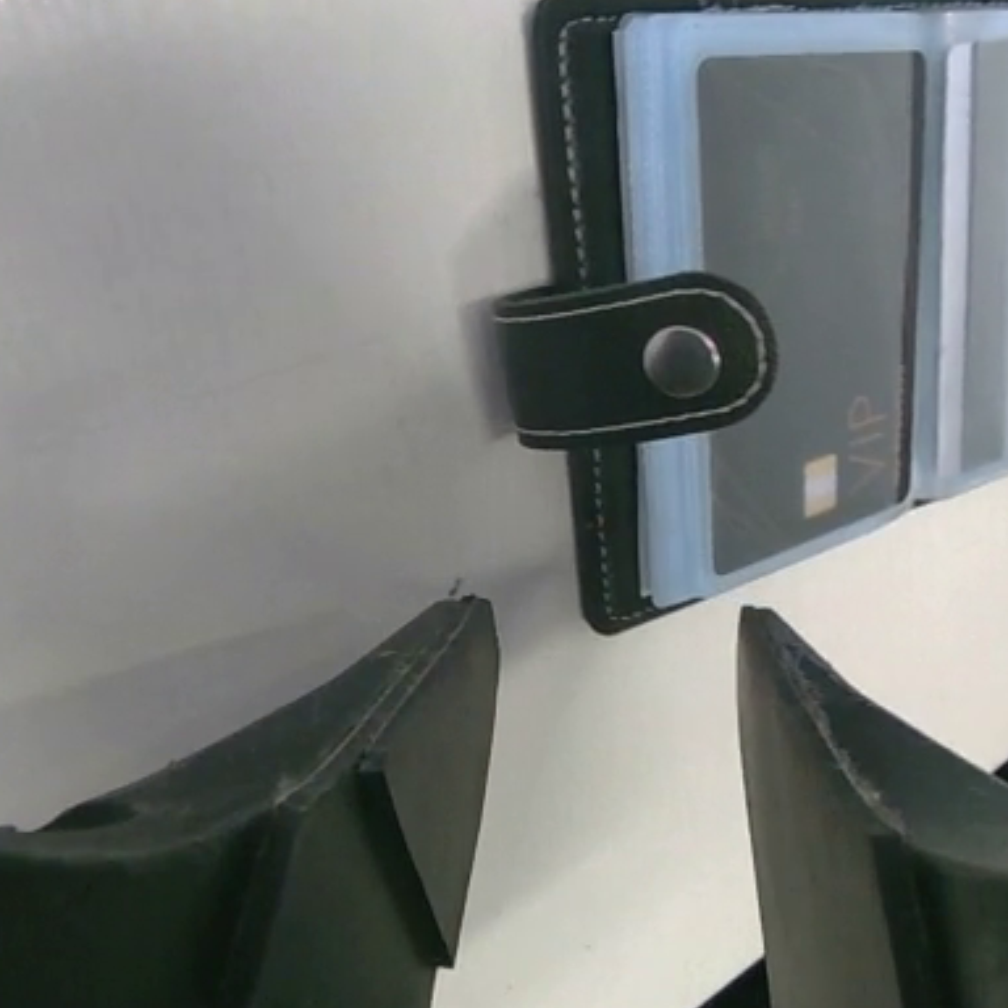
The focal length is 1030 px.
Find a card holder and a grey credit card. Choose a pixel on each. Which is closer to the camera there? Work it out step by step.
Card holder: pixel (623, 366), depth: about 13.6 cm
Grey credit card: pixel (809, 140), depth: about 16.9 cm
Compare the depths: 13.6 < 16.9
Closer to the camera: card holder
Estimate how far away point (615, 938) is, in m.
0.208
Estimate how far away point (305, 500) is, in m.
0.142
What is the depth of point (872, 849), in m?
0.063
